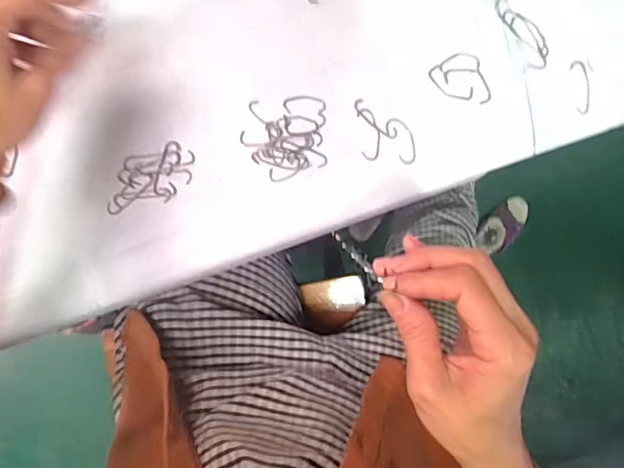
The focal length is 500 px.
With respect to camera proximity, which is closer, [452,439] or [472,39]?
[452,439]

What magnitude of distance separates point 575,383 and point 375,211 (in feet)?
3.583

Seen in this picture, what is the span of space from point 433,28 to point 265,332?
0.305 metres

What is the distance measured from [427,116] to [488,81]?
0.058 meters

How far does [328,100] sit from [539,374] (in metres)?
1.175

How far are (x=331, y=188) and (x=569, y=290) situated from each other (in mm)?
1066

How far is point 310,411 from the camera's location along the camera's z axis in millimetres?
420

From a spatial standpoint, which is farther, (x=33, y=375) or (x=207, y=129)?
(x=33, y=375)

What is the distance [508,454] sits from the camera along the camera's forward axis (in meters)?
0.267

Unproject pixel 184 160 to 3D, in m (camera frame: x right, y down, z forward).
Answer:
(-0.099, -0.058, 0.399)

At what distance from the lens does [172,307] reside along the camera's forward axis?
1.562 ft

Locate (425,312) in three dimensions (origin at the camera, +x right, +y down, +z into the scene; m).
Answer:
(0.061, 0.042, 0.268)

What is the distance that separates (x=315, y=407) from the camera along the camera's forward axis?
424 millimetres

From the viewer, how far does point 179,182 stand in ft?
1.313

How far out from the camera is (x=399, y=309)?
0.875 feet

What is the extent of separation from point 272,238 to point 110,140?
144mm

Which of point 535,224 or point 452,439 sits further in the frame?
point 535,224

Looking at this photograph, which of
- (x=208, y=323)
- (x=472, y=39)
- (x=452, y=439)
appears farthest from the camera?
(x=208, y=323)

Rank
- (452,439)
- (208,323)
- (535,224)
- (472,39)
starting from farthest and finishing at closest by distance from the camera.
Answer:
(535,224), (208,323), (472,39), (452,439)

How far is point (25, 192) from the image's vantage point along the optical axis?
1.300ft

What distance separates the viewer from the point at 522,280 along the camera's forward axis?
1.294 meters

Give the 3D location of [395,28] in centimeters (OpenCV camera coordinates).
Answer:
(6.7, -16.5, 38.8)

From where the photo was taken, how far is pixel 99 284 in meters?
0.408
